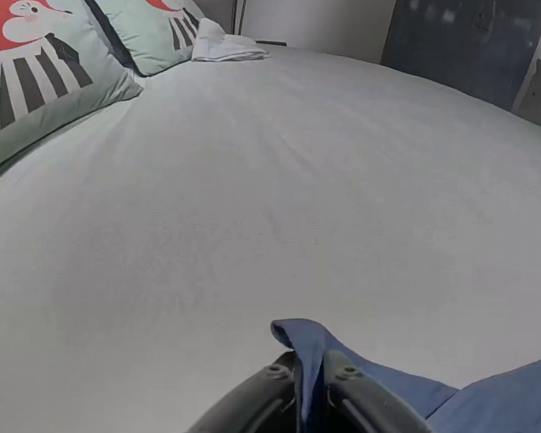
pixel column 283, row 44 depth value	144 cm
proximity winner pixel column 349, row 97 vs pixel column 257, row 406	pixel column 257, row 406
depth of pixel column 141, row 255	22 cm
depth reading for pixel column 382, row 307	20 cm
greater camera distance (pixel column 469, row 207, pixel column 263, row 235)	pixel column 469, row 207
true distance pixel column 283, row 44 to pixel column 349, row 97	113 cm
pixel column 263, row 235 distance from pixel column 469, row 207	26 cm
